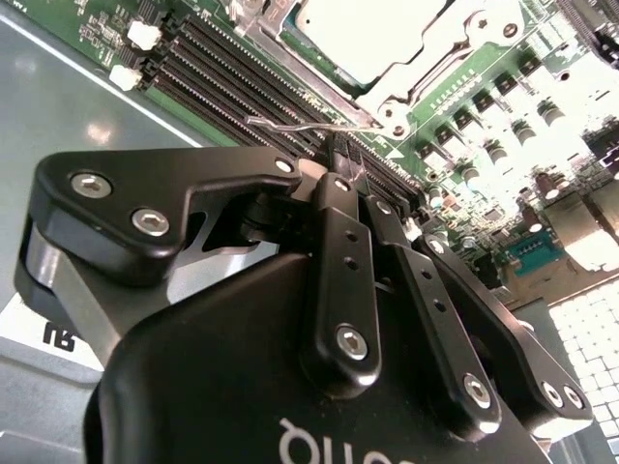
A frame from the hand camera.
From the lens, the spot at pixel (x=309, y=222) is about 0.113 m away.
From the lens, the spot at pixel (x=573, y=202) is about 0.192 m away.
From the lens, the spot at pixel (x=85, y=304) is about 0.070 m away.
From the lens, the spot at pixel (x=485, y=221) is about 0.213 m away.
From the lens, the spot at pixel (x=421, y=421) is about 0.071 m away.
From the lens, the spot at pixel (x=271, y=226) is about 0.118 m away.
